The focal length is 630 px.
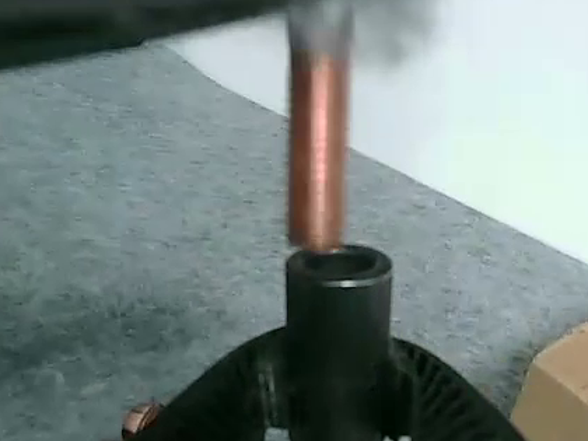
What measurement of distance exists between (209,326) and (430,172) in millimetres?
271

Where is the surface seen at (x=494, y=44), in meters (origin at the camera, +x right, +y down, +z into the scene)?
(0.148, -0.130, 0.454)

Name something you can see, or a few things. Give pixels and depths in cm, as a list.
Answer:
- sleeve [339, 346]: 10.5 cm

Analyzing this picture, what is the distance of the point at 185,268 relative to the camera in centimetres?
36.8

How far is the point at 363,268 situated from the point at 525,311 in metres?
0.291

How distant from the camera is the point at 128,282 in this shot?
1.151 ft

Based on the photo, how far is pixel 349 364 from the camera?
0.348 feet

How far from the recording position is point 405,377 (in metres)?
0.110

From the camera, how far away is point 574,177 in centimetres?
43.8

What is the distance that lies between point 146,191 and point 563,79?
298mm

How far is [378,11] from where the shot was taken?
52.0cm

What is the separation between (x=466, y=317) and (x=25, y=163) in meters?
0.311

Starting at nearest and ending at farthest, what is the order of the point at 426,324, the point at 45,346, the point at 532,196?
1. the point at 45,346
2. the point at 426,324
3. the point at 532,196

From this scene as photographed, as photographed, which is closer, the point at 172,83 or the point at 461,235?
the point at 461,235

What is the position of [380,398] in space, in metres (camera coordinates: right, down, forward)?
(0.015, 0.032, 0.112)

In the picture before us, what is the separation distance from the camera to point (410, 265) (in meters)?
0.399

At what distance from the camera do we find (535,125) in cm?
44.9

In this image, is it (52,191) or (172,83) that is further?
(172,83)
